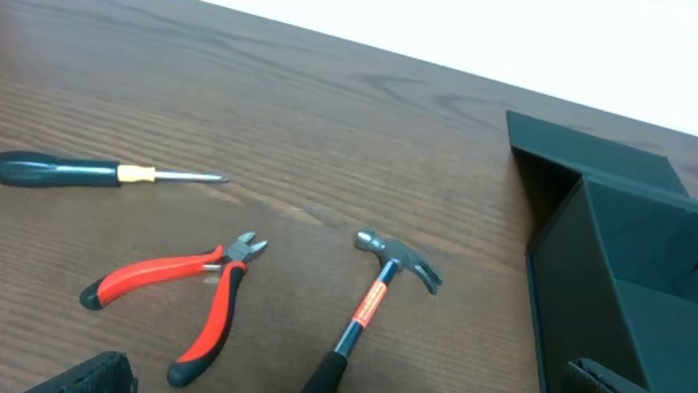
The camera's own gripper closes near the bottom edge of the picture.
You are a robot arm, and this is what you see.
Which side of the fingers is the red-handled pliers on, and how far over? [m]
left by 0.12
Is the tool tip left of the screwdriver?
no
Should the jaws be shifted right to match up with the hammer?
yes
